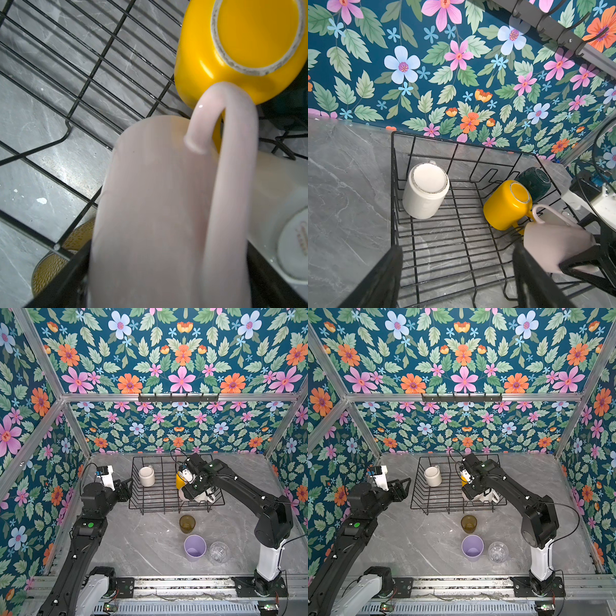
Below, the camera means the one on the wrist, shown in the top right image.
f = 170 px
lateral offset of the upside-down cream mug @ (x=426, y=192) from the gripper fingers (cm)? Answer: 6.2 cm to the left.
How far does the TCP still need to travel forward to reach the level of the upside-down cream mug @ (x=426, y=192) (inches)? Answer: 7.5 in.
